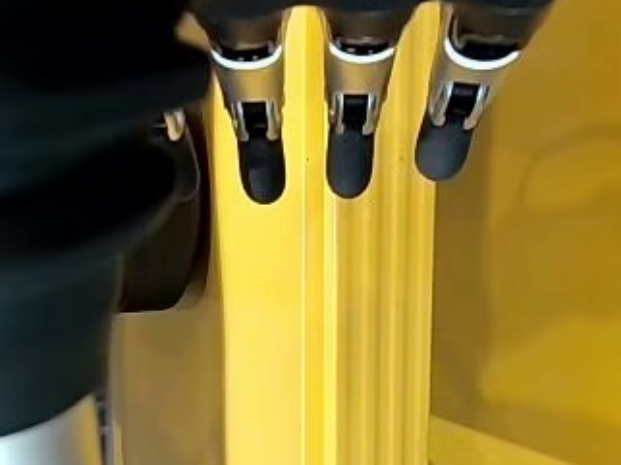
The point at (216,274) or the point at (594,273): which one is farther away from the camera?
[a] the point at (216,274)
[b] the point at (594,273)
b
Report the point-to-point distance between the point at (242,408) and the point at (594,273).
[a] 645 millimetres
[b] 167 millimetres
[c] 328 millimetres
c
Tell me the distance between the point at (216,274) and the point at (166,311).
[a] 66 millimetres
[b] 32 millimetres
a
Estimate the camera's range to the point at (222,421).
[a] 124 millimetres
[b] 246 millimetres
b
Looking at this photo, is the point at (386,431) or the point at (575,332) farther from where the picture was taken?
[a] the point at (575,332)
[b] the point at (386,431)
a
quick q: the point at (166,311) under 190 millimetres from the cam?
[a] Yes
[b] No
b
